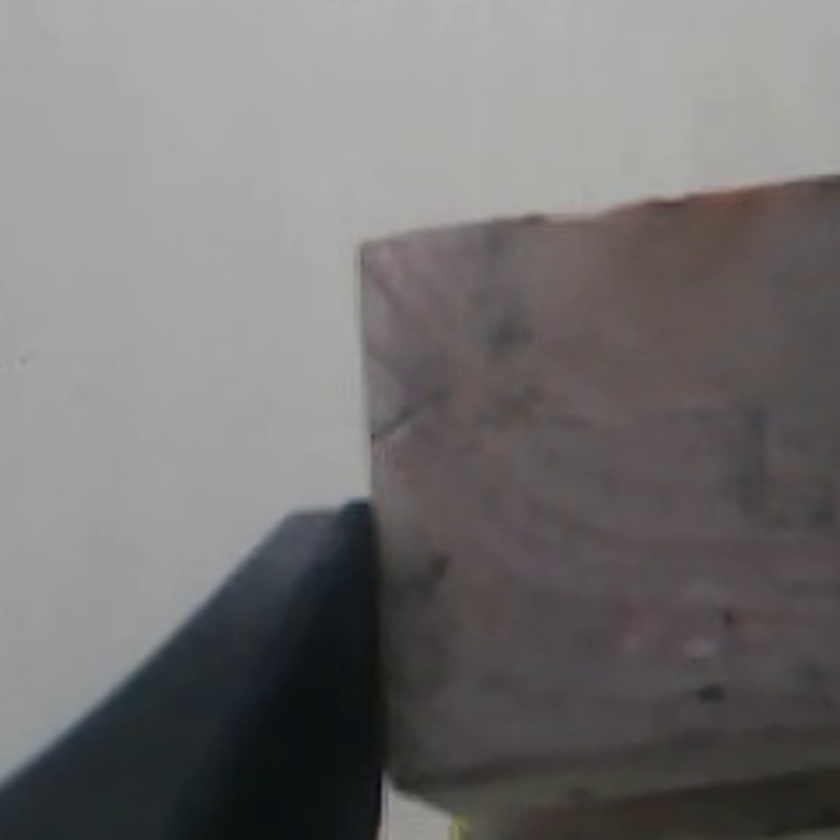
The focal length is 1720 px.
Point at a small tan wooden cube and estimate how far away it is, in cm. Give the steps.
Location: (670, 502)
Endpoints: (625, 212), (698, 785)
Size in pixels = sqrt((698 - 625)**2 + (785 - 212)**2) = 578 px
Real size ~ 3.9 cm
Distance from the camera = focal length * real size / size in pixels = 1720 * 3.9 / 578 = 11.6 cm
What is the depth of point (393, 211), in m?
0.38
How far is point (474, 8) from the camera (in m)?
0.40
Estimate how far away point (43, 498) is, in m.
0.36
